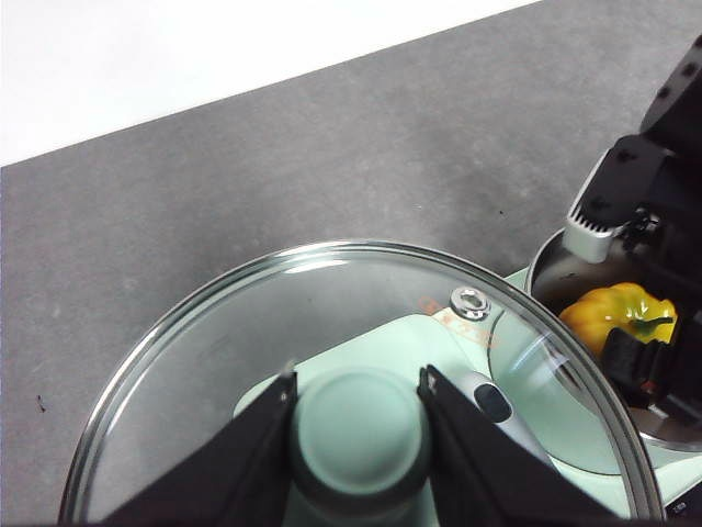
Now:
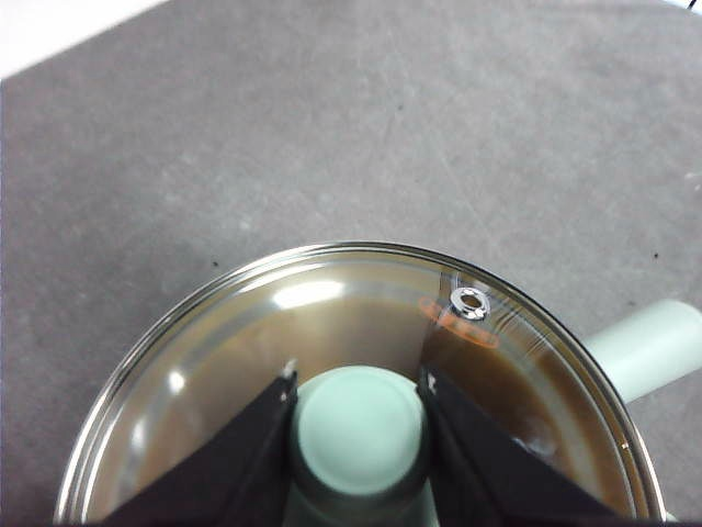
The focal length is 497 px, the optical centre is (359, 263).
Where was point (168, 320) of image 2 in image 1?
moved
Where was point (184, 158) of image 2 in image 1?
[488, 138]
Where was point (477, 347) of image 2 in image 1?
moved
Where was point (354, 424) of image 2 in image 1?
moved
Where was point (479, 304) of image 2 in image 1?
moved
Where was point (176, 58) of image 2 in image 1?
[489, 65]
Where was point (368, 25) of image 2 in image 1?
[637, 72]
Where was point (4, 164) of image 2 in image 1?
[375, 111]
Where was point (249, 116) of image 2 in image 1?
[536, 120]
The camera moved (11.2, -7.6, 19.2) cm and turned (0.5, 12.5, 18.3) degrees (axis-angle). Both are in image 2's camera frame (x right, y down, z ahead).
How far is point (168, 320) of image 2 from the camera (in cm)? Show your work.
In image 1: it moved, so can't triangulate
Depth by eye: about 15.7 cm
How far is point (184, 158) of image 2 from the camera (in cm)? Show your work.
In image 1: (488, 138)
Lens distortion: small
With the camera's turn undone = (488, 138) rotated by (-0.5, -12.5, -18.3) degrees = (335, 129)
Parallax in x = 335 - 184 = 151 px
Pixels from centre = 335 - 359 = -24 px
Depth = (focal length * move right - pixels from centre * move ahead) / parallax = (497 * 11.2 - (-24) * 19.2) / 151 = (5566.4 - (-460.8)) / 151 = 6027.2 / 151 = 39.9 cm
